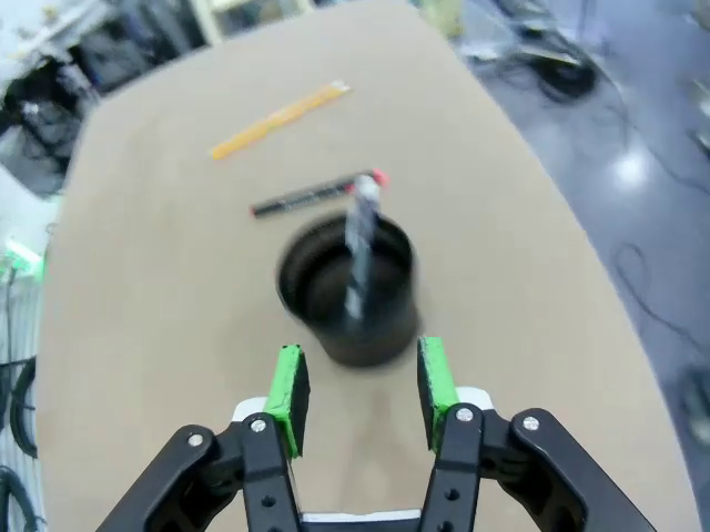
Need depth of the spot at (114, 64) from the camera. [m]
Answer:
about 2.408 meters
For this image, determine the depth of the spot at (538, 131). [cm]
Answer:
about 149.9 centimeters
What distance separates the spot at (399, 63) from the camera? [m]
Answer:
about 0.465 meters
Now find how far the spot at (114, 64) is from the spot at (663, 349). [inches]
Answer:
about 144.4 inches
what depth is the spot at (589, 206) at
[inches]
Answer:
about 50.7 inches
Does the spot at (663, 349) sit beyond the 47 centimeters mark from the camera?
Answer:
yep
